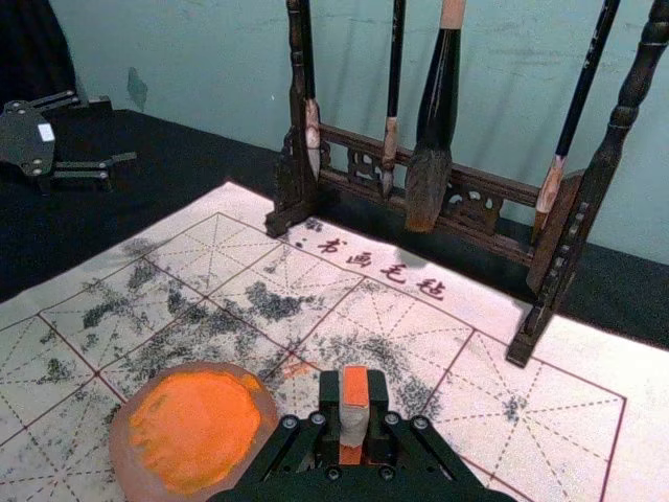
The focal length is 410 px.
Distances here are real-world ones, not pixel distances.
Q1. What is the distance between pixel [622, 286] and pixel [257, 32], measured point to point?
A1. 18.8 inches

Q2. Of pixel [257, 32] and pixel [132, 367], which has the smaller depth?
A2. pixel [132, 367]

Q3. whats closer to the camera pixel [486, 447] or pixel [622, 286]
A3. pixel [486, 447]

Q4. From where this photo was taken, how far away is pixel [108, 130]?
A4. 26.6 inches

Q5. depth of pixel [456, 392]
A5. 10.6 inches

